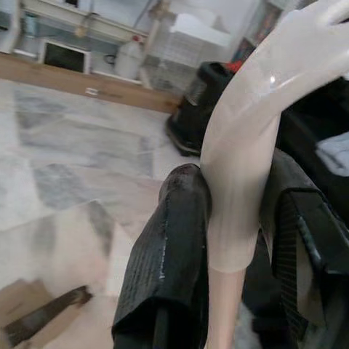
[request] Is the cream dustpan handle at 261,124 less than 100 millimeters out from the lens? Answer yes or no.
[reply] Yes.
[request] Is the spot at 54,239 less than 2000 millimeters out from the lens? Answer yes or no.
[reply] Yes.
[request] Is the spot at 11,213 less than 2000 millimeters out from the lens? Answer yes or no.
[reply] Yes.
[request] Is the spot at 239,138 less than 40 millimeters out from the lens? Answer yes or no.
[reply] No.
